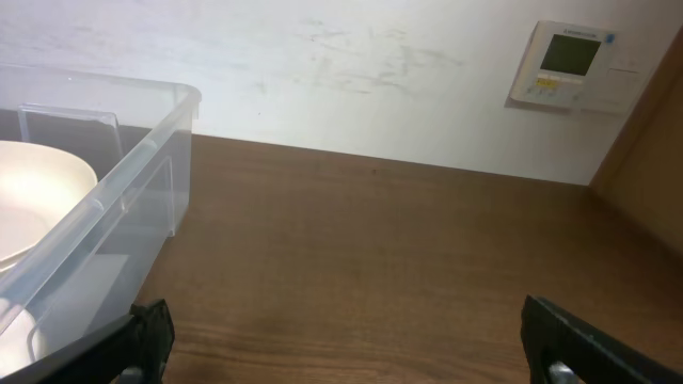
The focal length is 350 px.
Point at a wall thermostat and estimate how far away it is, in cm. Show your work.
Location: (566, 76)
Endpoints: (570, 107), (582, 27)
Size in pixels = sqrt((582 - 570)**2 + (107 - 27)**2) = 81 px
True size ~ 12.4 cm
Distance = focal length * true size / size in pixels = 350 * 12.4 / 81 = 53.6 cm
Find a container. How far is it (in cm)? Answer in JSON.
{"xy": [114, 121], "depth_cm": 37.3}
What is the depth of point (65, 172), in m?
0.325
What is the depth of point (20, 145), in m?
0.326
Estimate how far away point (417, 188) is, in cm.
55.1
